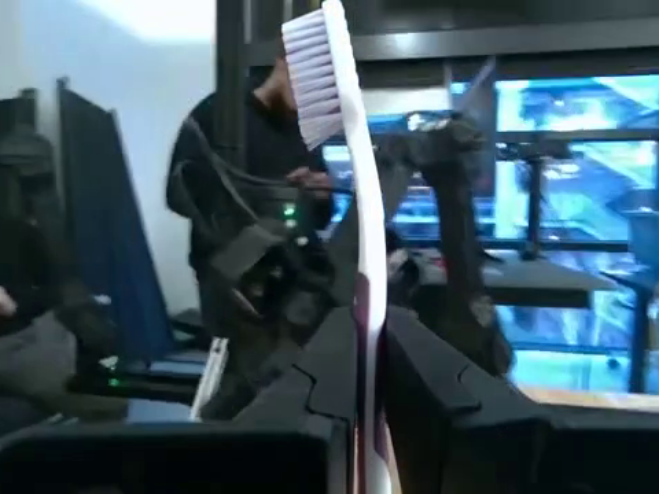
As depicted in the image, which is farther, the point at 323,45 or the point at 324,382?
the point at 323,45

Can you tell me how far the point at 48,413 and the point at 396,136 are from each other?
1.48 m

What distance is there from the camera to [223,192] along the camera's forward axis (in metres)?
0.65

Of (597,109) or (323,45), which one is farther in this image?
(597,109)

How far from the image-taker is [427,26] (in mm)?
2988

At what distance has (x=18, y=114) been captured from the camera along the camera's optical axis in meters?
2.26

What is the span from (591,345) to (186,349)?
2848 mm

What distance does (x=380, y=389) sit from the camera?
92 millimetres

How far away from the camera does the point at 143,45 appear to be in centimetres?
273.3

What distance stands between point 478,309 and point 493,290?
0.46 m

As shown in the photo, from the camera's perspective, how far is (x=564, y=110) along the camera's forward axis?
10.559 feet

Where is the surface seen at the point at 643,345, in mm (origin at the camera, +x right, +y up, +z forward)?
(1628, -510, 2286)

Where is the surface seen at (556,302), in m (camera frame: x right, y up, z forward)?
(0.503, -0.123, 0.979)

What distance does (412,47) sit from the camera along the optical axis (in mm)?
3022

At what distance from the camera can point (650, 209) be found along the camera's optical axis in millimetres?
3277

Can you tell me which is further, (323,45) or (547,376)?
(547,376)

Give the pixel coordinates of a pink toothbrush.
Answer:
(370, 217)

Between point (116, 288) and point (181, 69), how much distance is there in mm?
1465
